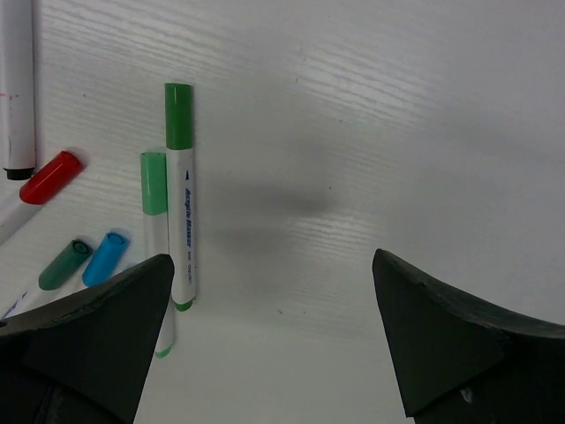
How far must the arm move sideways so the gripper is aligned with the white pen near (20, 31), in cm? 10.8 centimeters left
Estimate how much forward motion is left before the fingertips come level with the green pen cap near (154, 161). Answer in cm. 5.1 centimeters
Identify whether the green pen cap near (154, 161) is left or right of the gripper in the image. left
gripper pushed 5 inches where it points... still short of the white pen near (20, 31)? no
